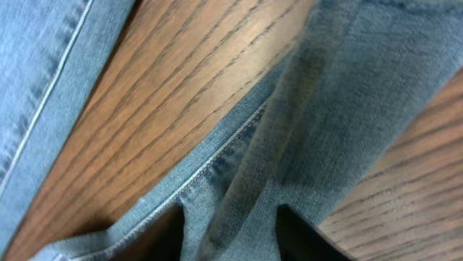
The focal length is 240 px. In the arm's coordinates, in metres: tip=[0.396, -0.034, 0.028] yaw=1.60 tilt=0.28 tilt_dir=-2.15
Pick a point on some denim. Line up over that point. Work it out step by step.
Denim: at (288, 152)
Going straight down, the gripper lands at: (242, 181)
Gap right in the image ~ 0.022 m
Gap up in the image ~ 0.018 m
Image right, in the arm's axes = (cos(yaw), sin(yaw)) = (cos(1.60), sin(1.60)) = (-0.029, 1.000)
Image up, in the arm's axes = (-sin(yaw), cos(yaw)) = (-1.000, -0.029)
Move = gap right * image right + gap up * image up = 0.022 * (-0.029, 1.000) + 0.018 * (-1.000, -0.029) = (-0.019, 0.021) m
Goal = tip + move = (0.396, -0.034) + (-0.019, 0.021) = (0.377, -0.013) m
Distance to move = sqrt((-0.019)**2 + 0.021**2) = 0.028 m
Already lined up (within 0.02 m)? 0.028 >= 0.02, so no
